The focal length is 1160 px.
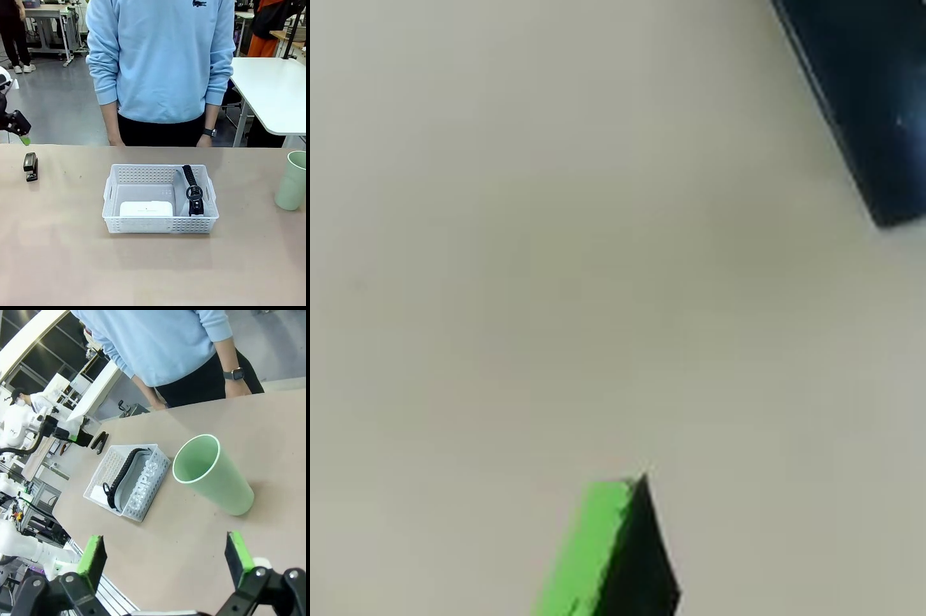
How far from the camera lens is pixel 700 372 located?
28.7 centimetres

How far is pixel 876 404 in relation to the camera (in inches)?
11.39

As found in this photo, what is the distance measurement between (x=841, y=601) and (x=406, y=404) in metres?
0.12

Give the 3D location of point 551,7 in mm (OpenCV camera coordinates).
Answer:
(-17, -70, 268)

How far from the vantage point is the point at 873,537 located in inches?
11.70

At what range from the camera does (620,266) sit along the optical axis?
28.2 centimetres

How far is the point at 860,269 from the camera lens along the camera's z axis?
11.09 inches

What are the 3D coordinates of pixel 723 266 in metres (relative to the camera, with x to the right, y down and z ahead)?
(0.025, -0.010, 0.282)

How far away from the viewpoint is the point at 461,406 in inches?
11.36

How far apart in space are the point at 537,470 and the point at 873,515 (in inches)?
3.43

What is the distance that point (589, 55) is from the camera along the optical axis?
0.889 feet

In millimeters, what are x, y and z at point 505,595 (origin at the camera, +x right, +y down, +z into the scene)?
(-31, 75, 299)

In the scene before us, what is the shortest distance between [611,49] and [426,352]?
8.7 centimetres

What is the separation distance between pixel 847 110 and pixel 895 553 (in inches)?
4.80

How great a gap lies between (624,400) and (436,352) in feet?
0.16

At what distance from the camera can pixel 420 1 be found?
268mm

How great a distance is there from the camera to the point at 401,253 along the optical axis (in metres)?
0.28

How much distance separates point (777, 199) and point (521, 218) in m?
0.06
